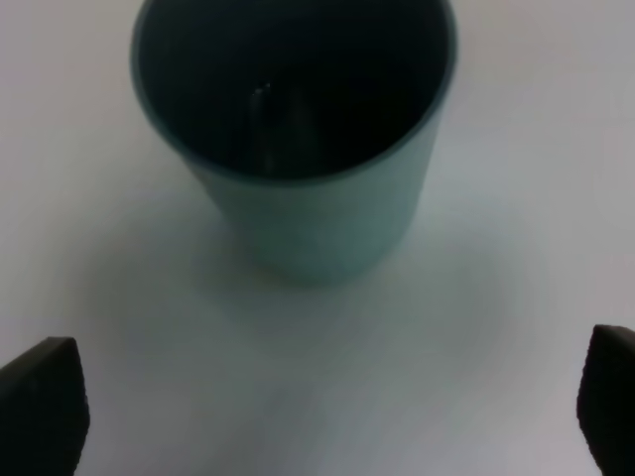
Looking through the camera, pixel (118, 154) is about 22.8 cm away.
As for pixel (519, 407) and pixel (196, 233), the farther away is pixel (196, 233).
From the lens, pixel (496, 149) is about 21.4 cm away.
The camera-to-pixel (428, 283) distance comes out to 20.1 cm.
